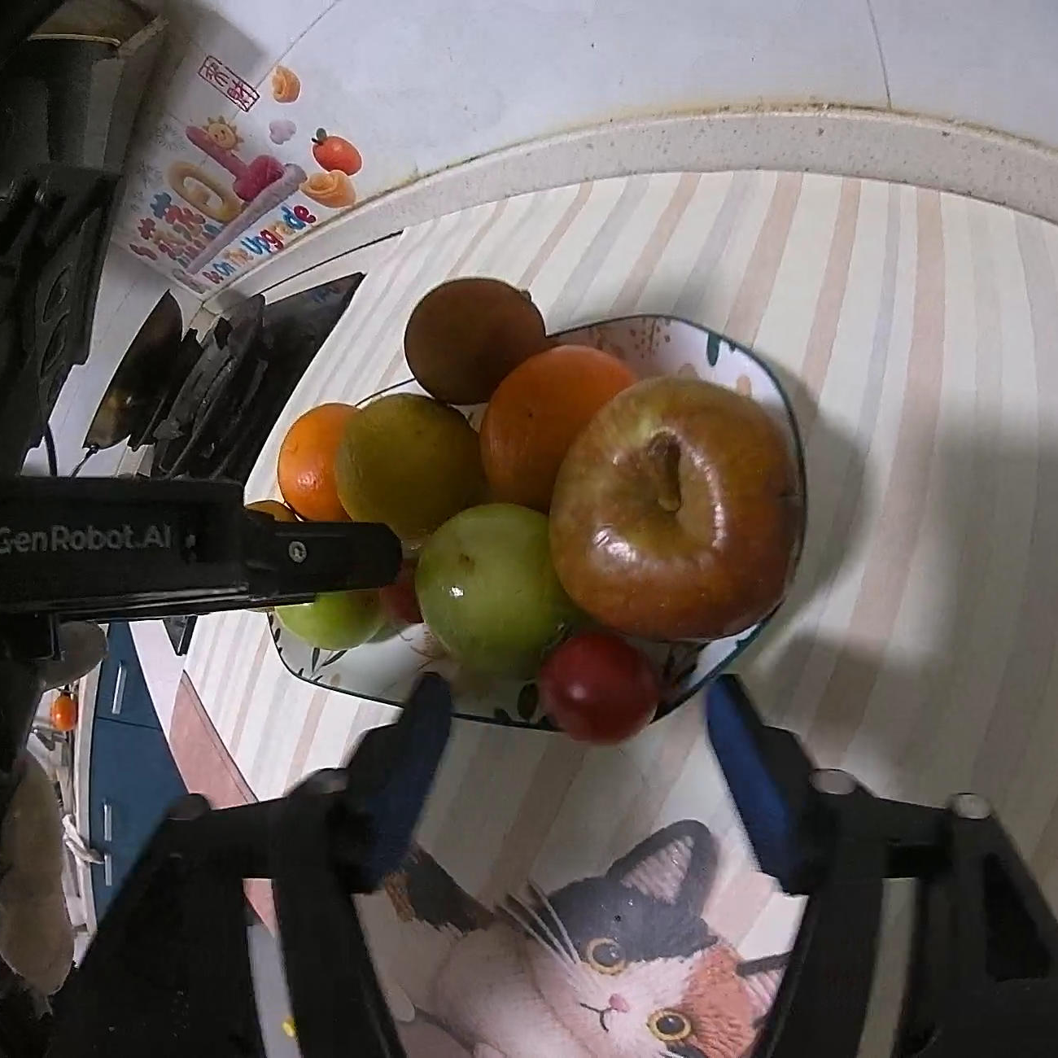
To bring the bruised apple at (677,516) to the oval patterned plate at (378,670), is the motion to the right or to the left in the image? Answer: Left
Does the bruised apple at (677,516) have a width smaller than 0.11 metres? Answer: Yes
